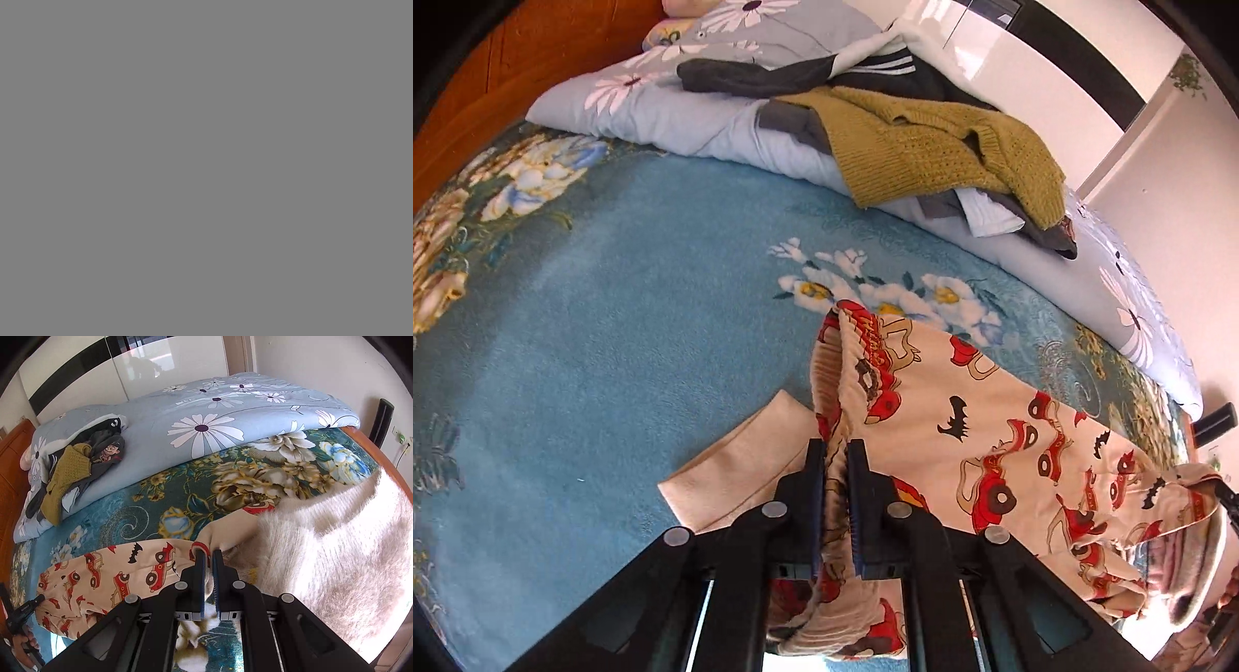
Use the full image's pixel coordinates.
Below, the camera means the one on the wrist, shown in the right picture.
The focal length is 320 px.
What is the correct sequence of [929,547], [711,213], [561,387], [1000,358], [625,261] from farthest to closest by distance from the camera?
[1000,358]
[711,213]
[625,261]
[561,387]
[929,547]

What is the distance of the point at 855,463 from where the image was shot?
0.316ft

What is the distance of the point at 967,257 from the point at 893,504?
34.2 centimetres

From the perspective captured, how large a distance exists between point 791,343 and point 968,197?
0.239m

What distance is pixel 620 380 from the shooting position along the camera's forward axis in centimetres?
16.5

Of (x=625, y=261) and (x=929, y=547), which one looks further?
(x=625, y=261)

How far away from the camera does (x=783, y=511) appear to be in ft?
0.241

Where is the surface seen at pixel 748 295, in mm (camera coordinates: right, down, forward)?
(-62, -50, 226)

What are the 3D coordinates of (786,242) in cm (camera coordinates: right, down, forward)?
(-4.0, -10.7, 26.4)

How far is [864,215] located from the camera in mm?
315

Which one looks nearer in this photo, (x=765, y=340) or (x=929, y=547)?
(x=929, y=547)

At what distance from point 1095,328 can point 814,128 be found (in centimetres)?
49.4

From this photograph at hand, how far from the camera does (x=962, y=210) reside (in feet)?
0.976

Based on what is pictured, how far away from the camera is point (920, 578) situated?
0.051m

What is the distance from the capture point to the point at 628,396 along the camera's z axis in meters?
0.163

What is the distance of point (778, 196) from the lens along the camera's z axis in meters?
0.290

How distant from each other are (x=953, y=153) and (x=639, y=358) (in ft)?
1.126

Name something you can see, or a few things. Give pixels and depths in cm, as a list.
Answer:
- mustard knit sweater (940, 139): 26.7 cm
- blue floral bed cover (594, 311): 17.8 cm
